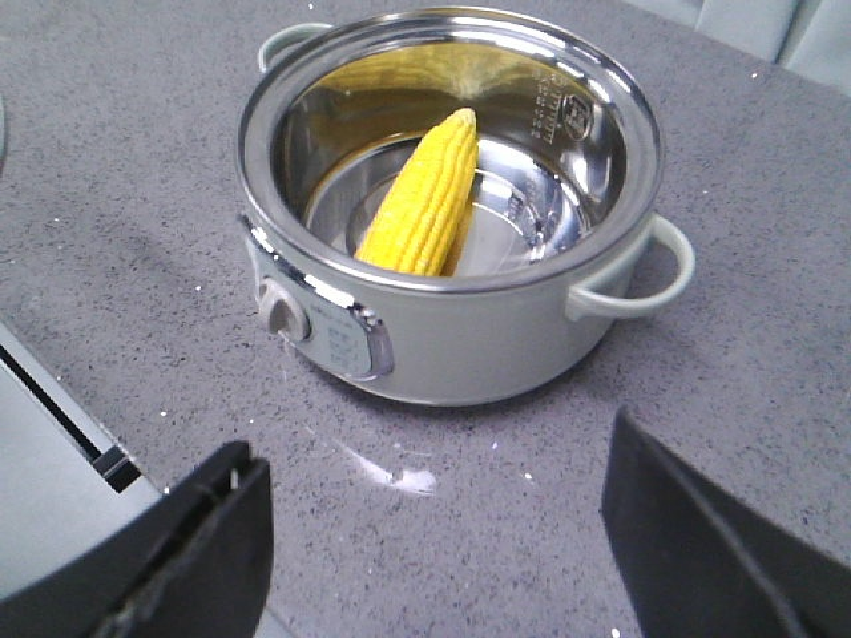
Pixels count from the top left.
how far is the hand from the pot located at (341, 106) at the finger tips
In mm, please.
Roughly 361 mm
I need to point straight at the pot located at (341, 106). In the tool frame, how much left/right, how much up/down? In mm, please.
Left: 59 mm, up: 40 mm
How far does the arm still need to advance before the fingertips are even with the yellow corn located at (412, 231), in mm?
Roughly 269 mm
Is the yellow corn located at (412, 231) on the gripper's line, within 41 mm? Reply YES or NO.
YES
